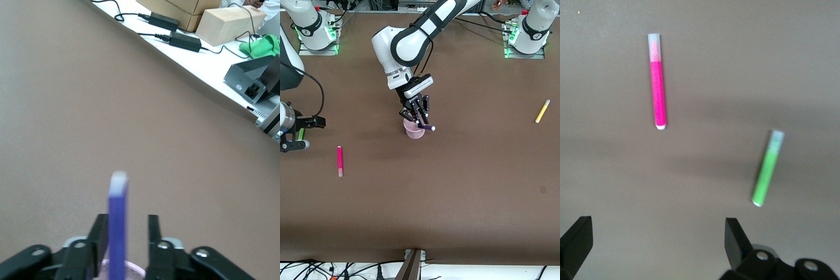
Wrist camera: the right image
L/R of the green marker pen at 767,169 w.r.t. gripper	Right
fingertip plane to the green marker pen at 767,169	8 in
